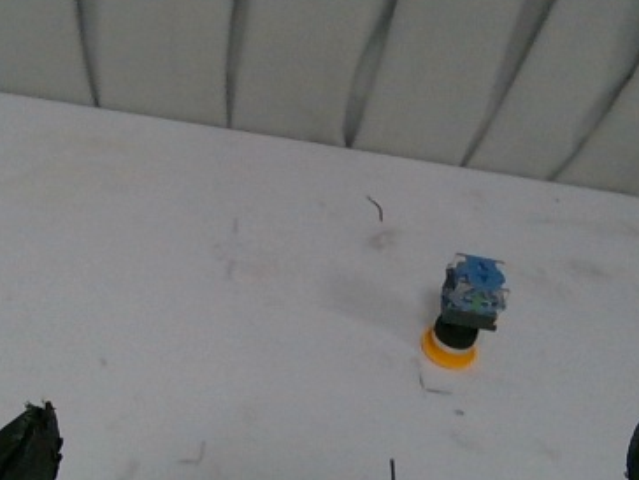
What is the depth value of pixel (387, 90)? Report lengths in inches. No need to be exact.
24
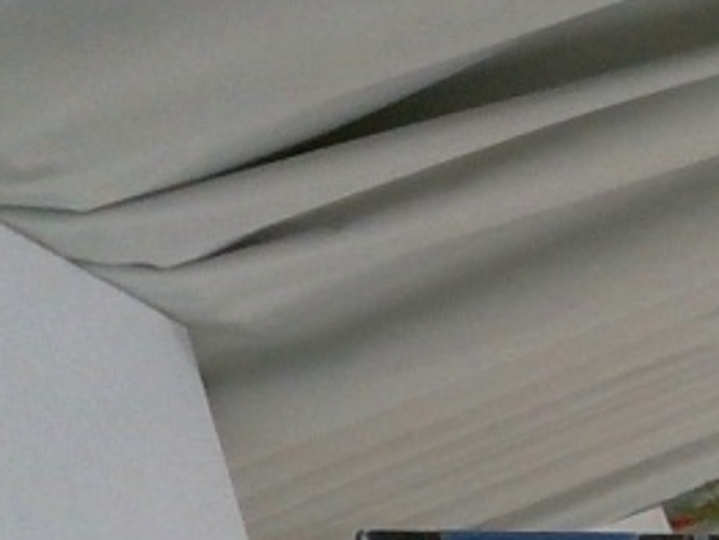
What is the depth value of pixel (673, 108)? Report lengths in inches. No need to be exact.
29
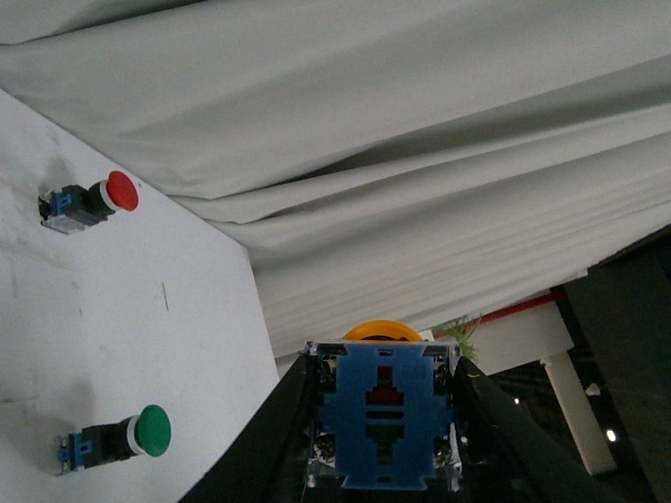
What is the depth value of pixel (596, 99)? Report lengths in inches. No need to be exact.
25
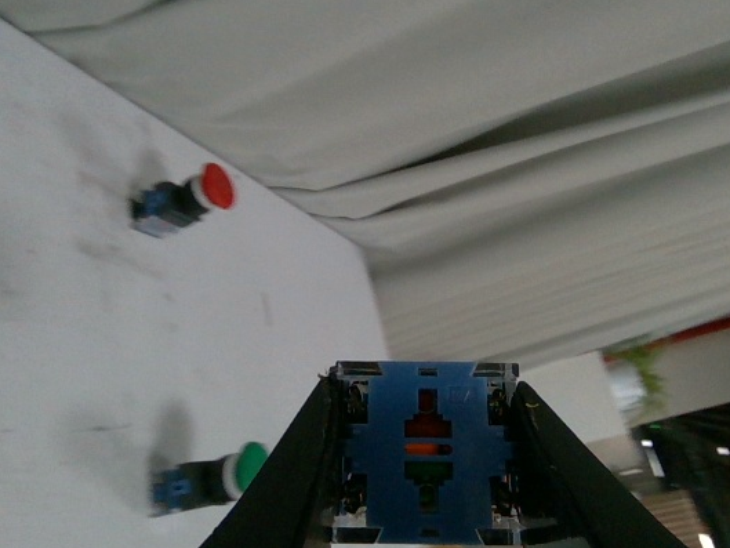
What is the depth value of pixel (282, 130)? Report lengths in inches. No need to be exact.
22
